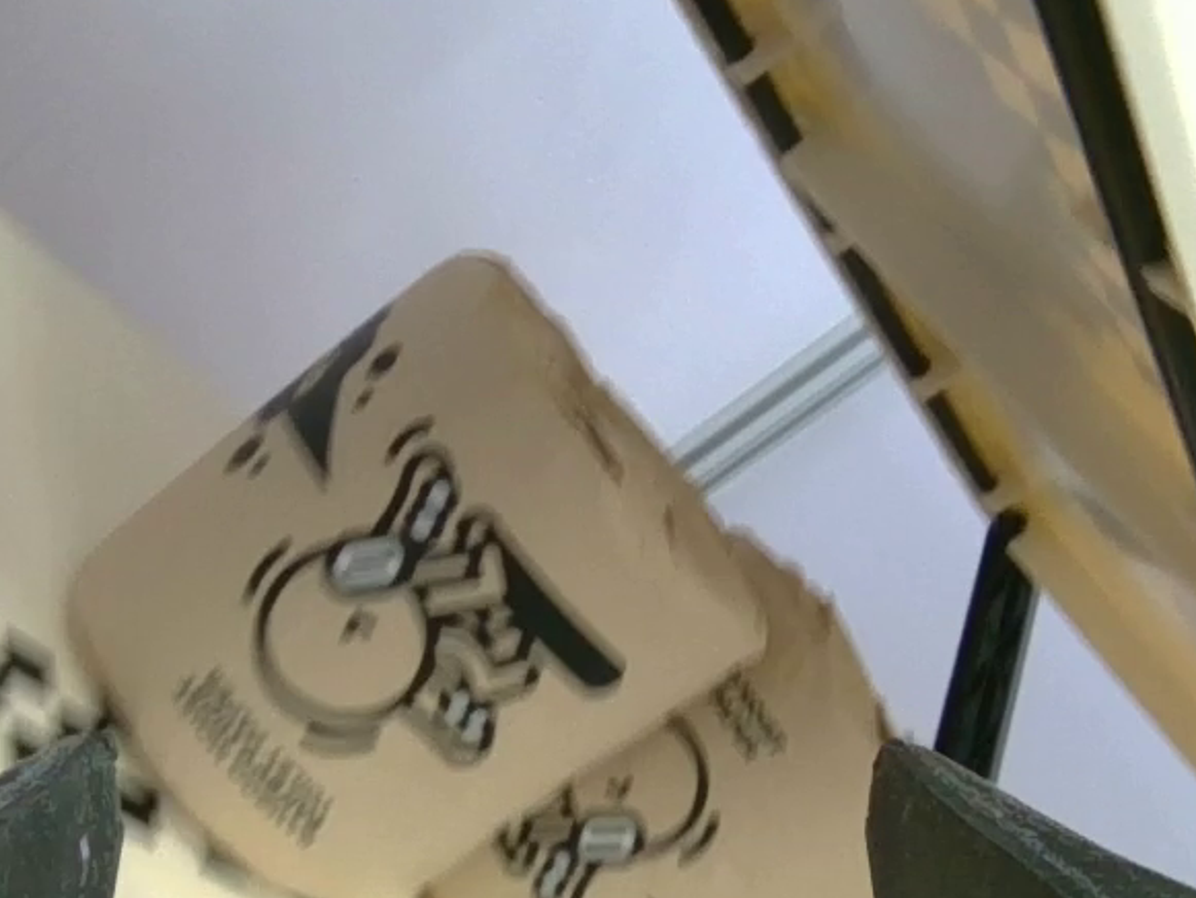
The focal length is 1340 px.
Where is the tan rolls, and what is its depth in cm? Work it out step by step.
Pixel: (398, 598)
Edge pixels: (161, 793), (638, 431)
Apparent size = sqrt((638 - 161)**2 + (793 - 431)**2) = 599 px
Actual size ~ 11.9 cm
Depth = focal length * actual size / apparent size = 1340 * 11.9 / 599 = 26.6 cm
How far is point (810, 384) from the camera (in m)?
0.82
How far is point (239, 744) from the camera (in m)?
0.26
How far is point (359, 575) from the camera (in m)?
0.25
